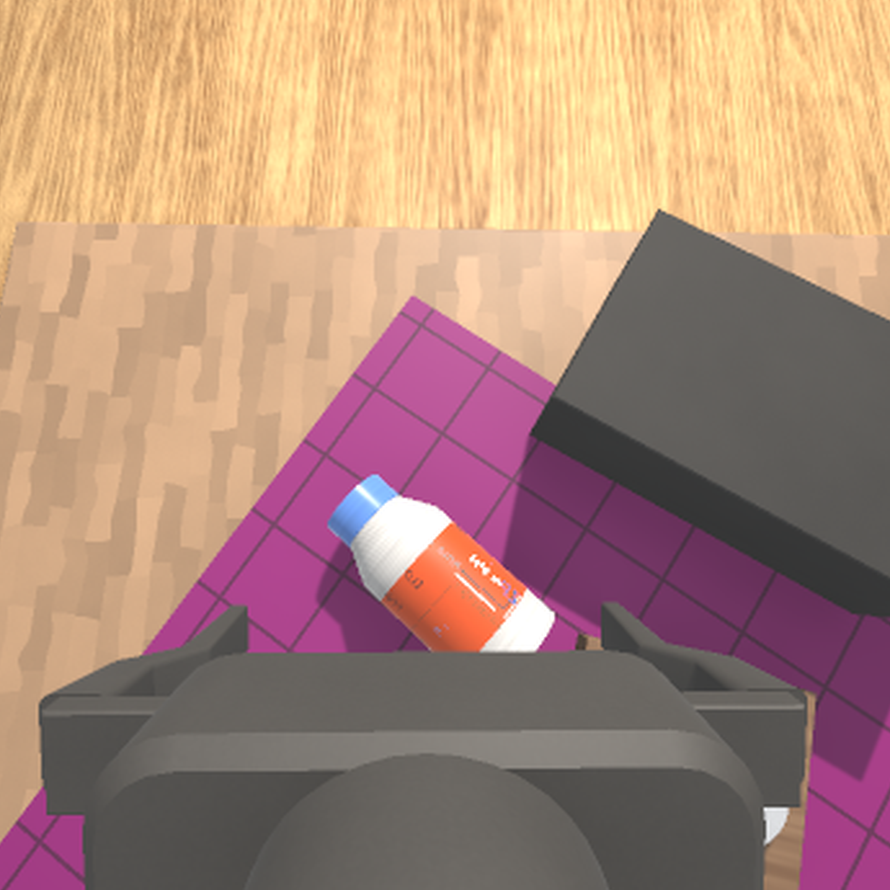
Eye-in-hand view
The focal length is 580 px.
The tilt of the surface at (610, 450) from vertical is 0°.
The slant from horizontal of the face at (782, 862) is 0°.
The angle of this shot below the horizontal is 77°.
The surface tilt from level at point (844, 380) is 0°.
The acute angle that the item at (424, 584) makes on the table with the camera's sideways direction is 42°.
